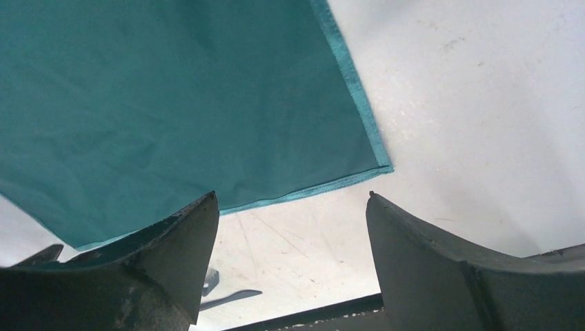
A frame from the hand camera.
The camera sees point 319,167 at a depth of 0.24 m.
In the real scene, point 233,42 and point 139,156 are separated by 0.16 m, point to point.
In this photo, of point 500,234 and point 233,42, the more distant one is point 500,234.
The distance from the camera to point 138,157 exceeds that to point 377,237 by 0.15 m.
